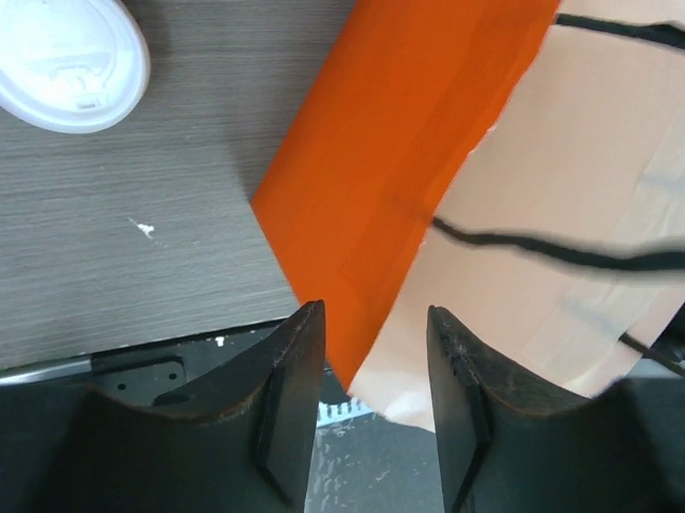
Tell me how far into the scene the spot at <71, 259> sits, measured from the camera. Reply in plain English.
Estimated at 37.0 cm.
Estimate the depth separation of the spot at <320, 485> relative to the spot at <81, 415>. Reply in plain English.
Just about 48.0 cm.
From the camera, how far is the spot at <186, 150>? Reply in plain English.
It's 36.7 cm away.
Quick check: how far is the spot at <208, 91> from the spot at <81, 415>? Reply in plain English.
Straight line: 35.8 cm.
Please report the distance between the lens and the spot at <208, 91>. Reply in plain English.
The depth is 35.7 cm.
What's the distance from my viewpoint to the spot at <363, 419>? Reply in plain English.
It's 50.4 cm away.
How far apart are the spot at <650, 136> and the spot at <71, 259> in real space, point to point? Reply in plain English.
My estimate is 39.0 cm.
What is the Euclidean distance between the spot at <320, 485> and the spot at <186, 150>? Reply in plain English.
They're about 38.1 cm apart.
